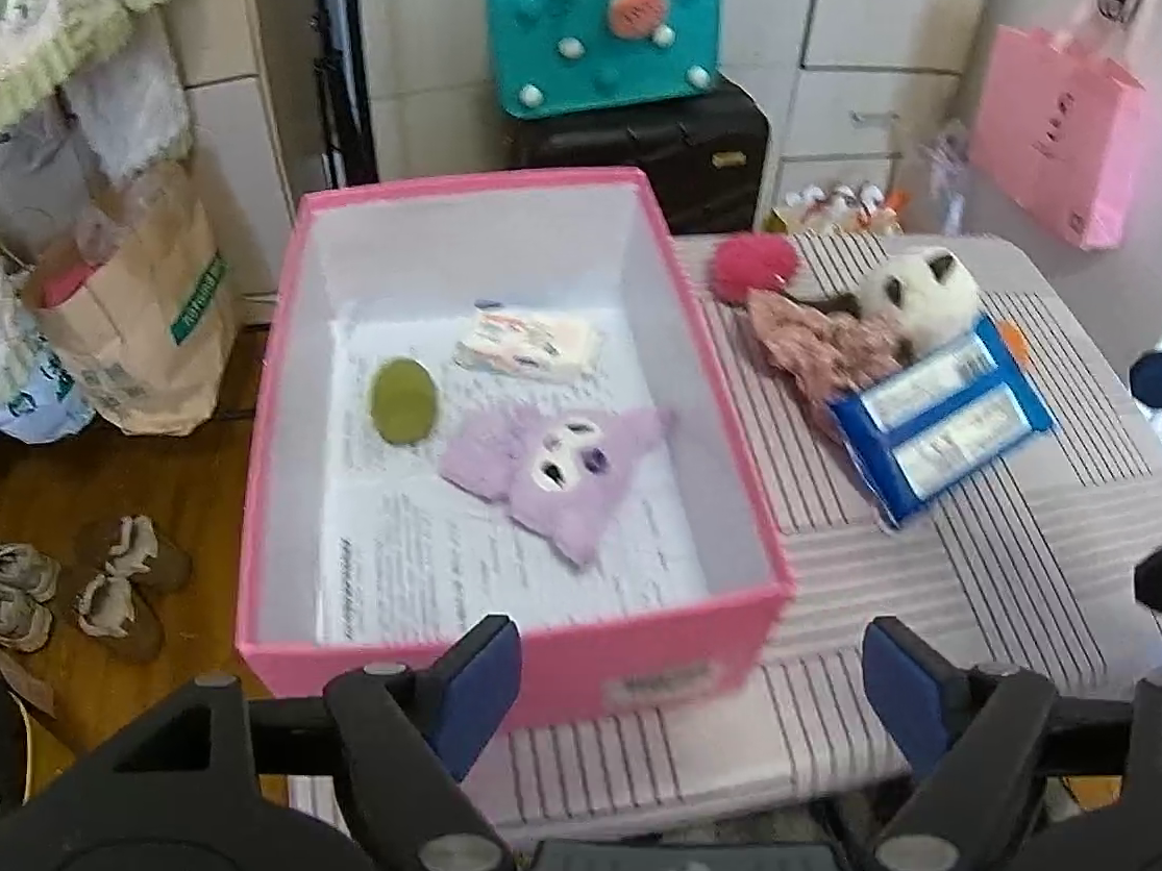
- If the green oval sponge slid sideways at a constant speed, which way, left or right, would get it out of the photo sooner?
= left
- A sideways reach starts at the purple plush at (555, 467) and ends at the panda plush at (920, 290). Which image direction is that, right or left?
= right
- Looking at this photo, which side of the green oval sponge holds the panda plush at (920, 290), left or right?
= right
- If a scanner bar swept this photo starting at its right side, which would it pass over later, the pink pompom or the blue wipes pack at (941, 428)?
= the pink pompom
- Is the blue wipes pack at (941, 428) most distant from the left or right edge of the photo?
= left
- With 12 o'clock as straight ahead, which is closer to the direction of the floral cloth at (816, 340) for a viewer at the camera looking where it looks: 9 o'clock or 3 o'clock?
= 3 o'clock
